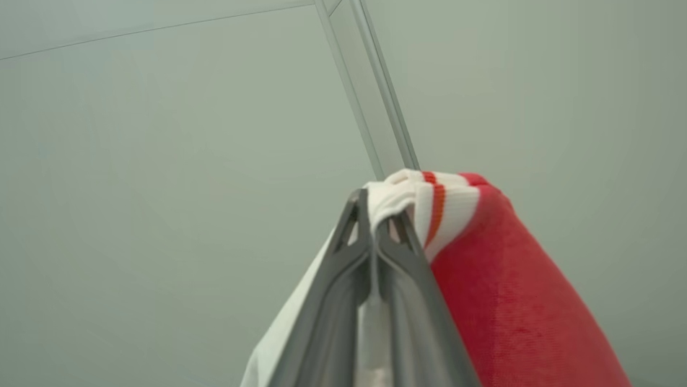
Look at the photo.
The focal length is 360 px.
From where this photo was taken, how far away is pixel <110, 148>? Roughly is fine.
744 mm
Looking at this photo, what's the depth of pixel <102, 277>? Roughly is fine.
737 mm
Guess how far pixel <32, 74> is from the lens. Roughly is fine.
688 mm
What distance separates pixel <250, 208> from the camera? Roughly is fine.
840 mm
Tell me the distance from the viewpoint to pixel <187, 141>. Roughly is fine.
793 mm
